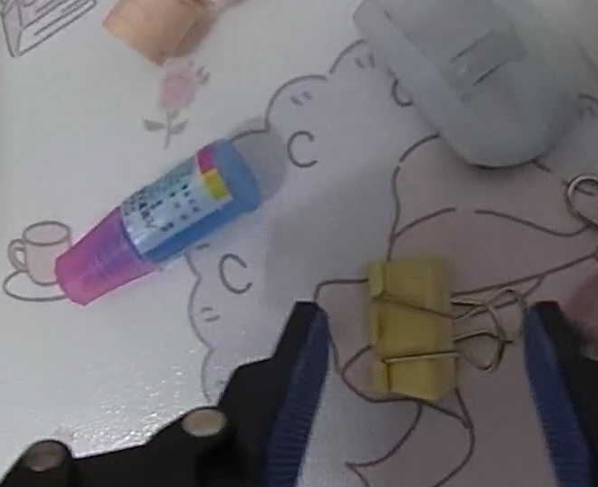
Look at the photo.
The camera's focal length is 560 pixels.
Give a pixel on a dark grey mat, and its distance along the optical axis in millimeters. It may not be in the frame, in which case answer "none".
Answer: none
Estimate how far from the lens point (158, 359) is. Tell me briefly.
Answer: 142 millimeters, roughly.
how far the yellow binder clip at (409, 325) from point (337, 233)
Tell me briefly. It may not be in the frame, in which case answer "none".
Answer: Close to 28 millimeters.
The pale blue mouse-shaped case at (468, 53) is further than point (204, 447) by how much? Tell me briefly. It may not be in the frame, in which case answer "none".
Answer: by 31 millimeters
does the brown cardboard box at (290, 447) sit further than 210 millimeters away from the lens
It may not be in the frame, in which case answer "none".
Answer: none
